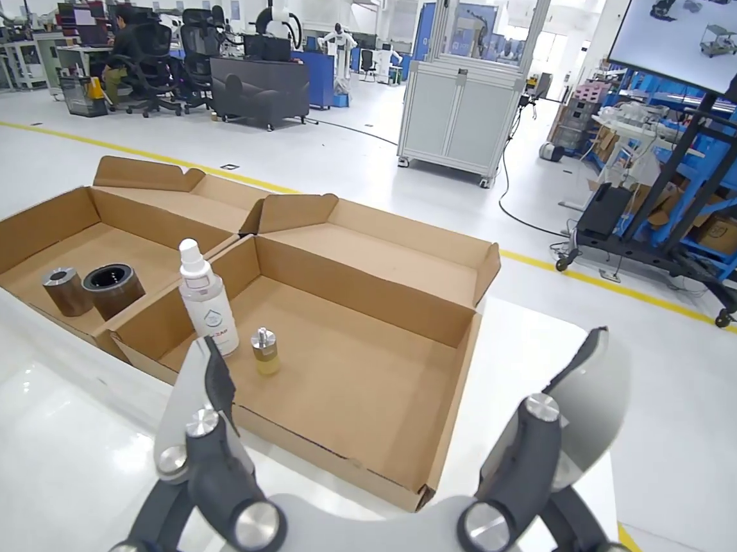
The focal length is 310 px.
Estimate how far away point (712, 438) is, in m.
1.02
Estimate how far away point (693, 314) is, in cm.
159.2
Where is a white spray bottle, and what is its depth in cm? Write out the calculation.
Position in the image: (204, 304)
Edge pixels: (184, 304), (225, 290)
Apparent size = √((225 - 184)² + (304 - 290)²) = 43 px
Real size ≈ 4.0 cm
Distance = focal length × real size / apparent size = 310 × 4.0 / 43 = 28.8 cm
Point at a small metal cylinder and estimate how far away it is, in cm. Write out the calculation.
Position in the image: (61, 291)
Edge pixels: (55, 270), (79, 315)
Apparent size = √((79 - 55)² + (315 - 270)²) = 51 px
Real size ≈ 6.0 cm
Distance = focal length × real size / apparent size = 310 × 6.0 / 51 = 36.5 cm
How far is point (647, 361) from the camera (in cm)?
127.2
